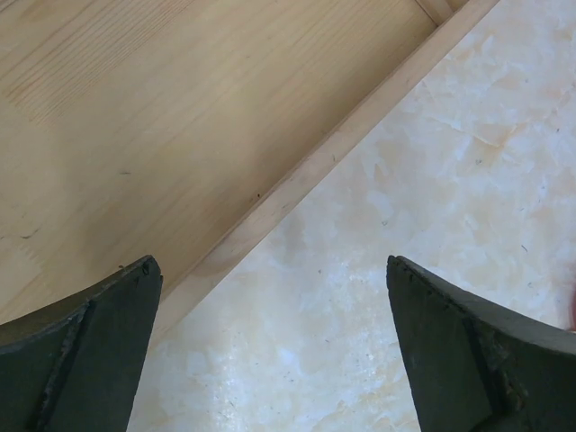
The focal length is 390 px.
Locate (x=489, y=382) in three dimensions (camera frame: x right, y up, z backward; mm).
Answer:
(41, -34, -81)

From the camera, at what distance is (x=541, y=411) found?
66 millimetres

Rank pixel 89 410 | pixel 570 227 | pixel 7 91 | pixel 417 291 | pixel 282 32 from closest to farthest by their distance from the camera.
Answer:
pixel 89 410
pixel 417 291
pixel 7 91
pixel 282 32
pixel 570 227

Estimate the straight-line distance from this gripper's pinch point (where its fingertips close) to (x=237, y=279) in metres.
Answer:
0.131

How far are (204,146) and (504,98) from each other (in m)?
0.257

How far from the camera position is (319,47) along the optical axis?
0.295 metres

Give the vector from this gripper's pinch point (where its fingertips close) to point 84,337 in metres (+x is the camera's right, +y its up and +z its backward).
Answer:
(-0.042, -0.009, 0.061)

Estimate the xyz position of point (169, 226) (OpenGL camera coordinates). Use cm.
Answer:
(-8.1, -0.7, -26.2)

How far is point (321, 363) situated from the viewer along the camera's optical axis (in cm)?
28.5

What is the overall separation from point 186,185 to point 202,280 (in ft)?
0.254

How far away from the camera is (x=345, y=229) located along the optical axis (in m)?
0.296

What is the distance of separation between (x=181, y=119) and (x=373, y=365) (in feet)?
0.749

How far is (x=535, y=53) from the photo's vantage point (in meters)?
0.347

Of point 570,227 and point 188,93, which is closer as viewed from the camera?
point 188,93

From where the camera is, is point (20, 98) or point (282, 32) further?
point (282, 32)

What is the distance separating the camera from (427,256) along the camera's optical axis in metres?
0.310

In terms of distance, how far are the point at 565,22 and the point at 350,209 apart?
0.271 metres

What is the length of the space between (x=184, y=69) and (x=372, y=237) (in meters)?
0.184

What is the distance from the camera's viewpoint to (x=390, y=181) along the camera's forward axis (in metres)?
0.307

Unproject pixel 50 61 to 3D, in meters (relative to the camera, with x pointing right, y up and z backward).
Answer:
(-0.158, 0.103, -0.250)

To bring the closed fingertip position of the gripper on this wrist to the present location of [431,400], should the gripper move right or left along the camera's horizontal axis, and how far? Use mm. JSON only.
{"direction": "right", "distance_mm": 46}

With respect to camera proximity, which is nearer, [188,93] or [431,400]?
[431,400]

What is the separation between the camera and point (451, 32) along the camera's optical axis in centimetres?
26.7

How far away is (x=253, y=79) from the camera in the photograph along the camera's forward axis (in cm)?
28.2

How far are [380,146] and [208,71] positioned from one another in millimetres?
141

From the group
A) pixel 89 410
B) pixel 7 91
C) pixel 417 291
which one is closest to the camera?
pixel 89 410

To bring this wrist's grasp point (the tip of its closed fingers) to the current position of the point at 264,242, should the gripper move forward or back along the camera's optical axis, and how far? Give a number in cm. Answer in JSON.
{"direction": "forward", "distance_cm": 13.1}
